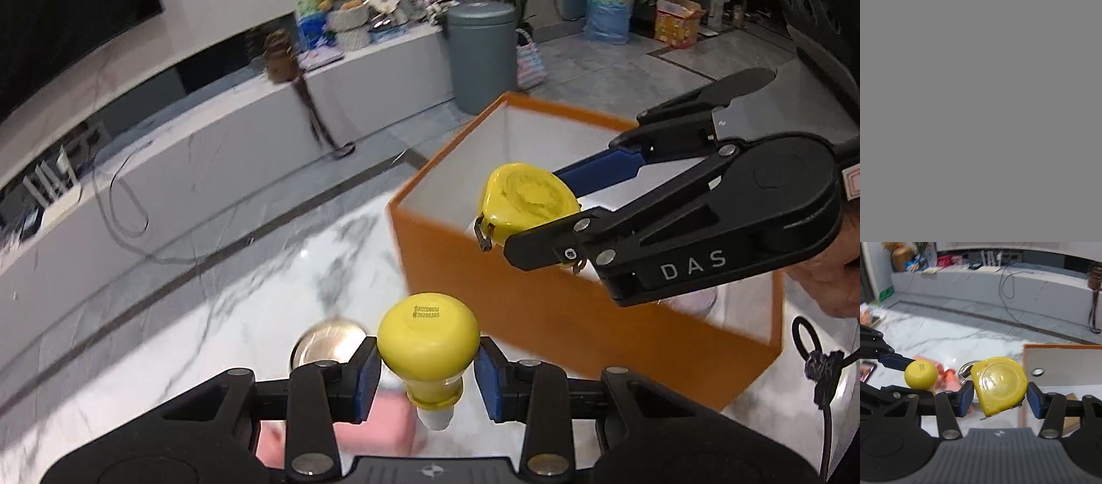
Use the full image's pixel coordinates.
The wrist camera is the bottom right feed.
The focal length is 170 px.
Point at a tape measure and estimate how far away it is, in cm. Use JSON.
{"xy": [1000, 385], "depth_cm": 13.5}
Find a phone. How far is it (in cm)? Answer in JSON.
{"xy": [865, 370], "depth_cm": 37.0}
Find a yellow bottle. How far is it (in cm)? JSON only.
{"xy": [921, 374], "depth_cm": 14.8}
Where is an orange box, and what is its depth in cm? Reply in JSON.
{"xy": [1071, 347], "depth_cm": 26.9}
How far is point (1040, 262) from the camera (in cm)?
140.3
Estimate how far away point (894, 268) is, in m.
2.028
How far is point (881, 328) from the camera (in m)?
0.565
